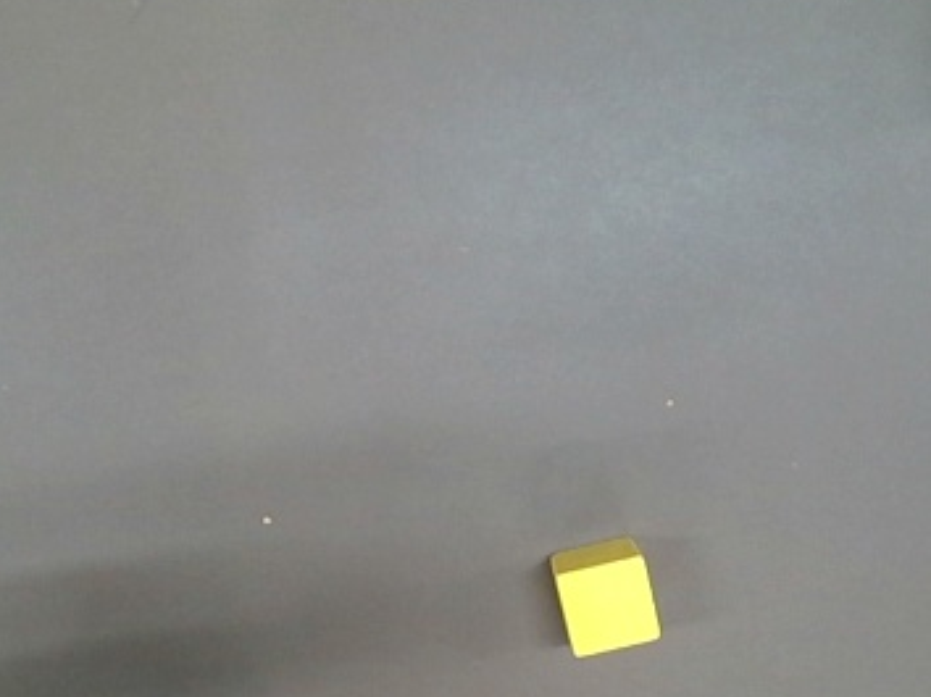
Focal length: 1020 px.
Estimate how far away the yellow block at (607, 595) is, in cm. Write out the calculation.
Real size ≈ 4.9 cm
Endpoints: (563, 607), (650, 585)
Apparent size = √((650 − 563)² + (607 − 585)²) = 90 px
Depth = focal length × real size ÷ apparent size = 1020 × 4.9 ÷ 90 = 55.5 cm
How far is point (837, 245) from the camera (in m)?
0.57
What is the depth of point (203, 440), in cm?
59.6
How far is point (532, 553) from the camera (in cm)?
60.3
